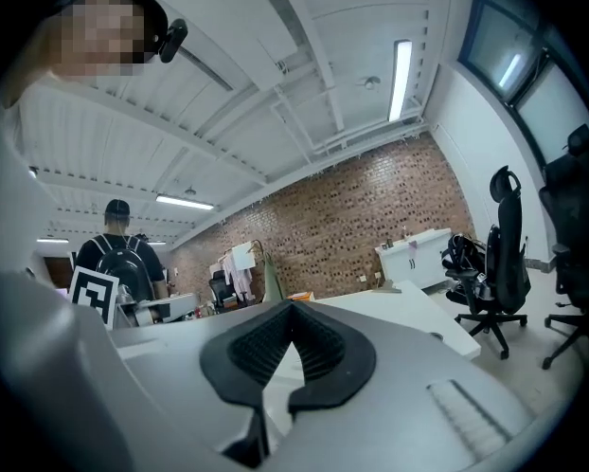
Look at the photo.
Quick one: the table at 407,311 nearer the lens than pixel 415,157? (Y/N) -> Y
How much is the distance from pixel 403,176 to the table at 407,311? Give it in meters. -> 2.38 m
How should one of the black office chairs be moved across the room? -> Roll it on its wheels.
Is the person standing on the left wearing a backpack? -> Yes, the person on the left has a dark backpack on.
Distance from pixel 415,157 to pixel 286,196? Give it in meters. -> 2.47 m
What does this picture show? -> A fisheye view from a gripper shows a room with a brick wall, black office chairs, a white cabinet, and people nearby.
